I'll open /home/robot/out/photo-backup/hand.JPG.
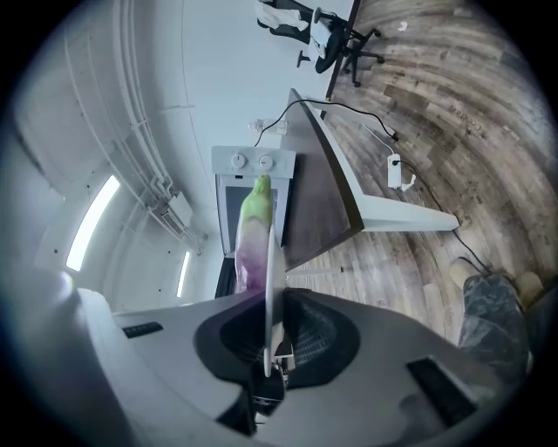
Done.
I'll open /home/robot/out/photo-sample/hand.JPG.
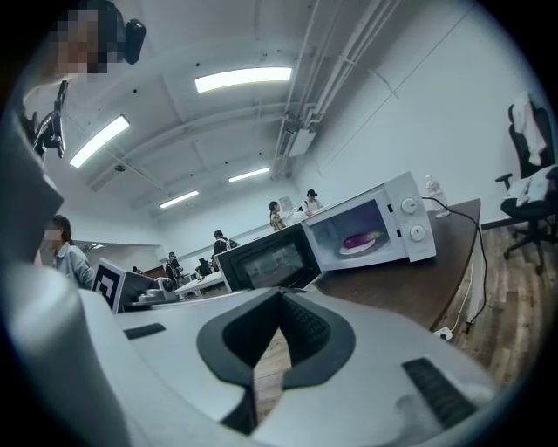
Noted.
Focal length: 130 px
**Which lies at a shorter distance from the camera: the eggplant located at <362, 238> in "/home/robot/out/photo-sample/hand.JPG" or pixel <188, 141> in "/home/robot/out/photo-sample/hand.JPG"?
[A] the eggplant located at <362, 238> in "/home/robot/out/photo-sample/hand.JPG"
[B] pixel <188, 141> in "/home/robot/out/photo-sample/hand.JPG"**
[A]

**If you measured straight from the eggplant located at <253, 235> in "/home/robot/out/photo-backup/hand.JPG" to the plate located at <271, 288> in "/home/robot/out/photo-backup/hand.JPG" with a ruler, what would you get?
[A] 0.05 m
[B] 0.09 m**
[A]

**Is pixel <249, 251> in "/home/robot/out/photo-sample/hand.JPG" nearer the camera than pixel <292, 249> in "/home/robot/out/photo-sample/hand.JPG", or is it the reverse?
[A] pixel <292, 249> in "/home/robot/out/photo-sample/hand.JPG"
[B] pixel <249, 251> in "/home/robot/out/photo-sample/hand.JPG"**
[B]

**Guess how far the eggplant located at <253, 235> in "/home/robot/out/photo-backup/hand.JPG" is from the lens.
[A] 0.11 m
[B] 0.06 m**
[A]

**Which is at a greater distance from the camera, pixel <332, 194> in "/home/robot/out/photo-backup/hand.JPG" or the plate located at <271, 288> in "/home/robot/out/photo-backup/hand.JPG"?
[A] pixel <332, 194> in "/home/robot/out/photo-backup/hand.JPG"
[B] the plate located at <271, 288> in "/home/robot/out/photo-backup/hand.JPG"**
[A]

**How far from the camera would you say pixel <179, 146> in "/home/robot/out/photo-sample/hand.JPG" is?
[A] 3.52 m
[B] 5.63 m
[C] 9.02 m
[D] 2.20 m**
[D]

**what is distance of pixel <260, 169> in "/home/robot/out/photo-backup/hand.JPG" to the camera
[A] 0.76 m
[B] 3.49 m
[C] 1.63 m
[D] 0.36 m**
[D]

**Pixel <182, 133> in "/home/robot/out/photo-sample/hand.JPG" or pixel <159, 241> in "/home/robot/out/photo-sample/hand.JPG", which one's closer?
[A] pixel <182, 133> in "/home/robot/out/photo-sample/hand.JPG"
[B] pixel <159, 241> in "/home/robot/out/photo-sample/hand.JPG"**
[A]

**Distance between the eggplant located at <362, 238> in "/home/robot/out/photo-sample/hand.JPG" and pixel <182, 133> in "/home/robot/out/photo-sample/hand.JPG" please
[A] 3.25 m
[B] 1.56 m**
[A]

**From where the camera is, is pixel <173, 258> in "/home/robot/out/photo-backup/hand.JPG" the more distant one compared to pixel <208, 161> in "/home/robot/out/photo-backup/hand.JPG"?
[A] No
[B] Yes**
[B]

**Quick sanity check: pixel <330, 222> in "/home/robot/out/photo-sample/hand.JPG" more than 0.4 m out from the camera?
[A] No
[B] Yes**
[B]

